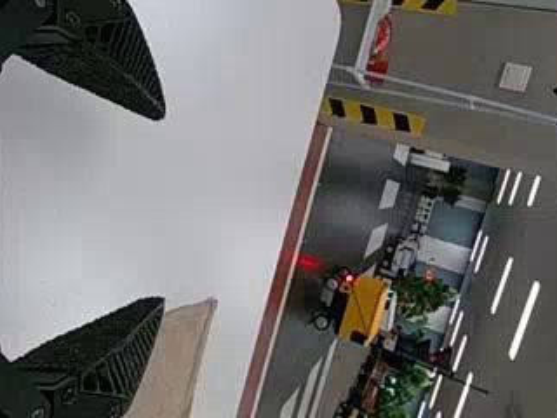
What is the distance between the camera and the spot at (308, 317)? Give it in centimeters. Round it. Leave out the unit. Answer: 441
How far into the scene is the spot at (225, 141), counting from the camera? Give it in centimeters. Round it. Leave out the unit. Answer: 38
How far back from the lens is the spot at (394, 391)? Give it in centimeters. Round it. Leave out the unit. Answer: 1188
